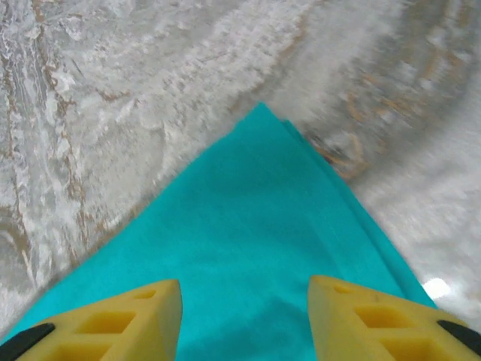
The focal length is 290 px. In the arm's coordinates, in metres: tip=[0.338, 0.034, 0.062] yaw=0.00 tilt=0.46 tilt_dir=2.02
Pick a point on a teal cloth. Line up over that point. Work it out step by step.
Teal cloth: at (259, 217)
Spot straight below the gripper: (265, 253)
Offset right in the image: about -0.002 m
Offset up in the image: about 0.017 m
Image right, in the arm's axes = (cos(yaw), sin(yaw)) = (cos(0.00), sin(0.00)) = (1.000, 0.000)
Image up, in the arm's axes = (-sin(yaw), cos(yaw)) = (0.000, 1.000)
Move = offset right * image right + offset up * image up = -0.002 * (1.000, 0.000) + 0.017 * (0.000, 1.000) = (-0.002, 0.017) m
Target = tip + move = (0.338, 0.034) + (-0.002, 0.017) = (0.336, 0.051) m
Distance to move = sqrt((-0.002)^2 + 0.017^2) = 0.017 m
Already lined up (within 0.02 m)? 0.017 < 0.02, so yes
